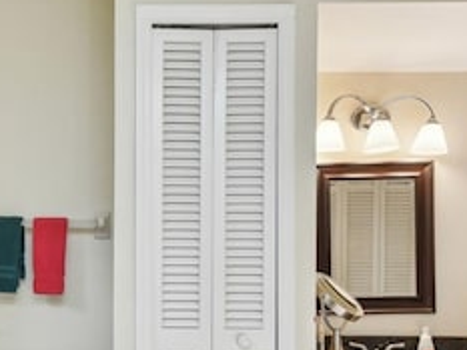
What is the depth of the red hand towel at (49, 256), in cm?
292.8
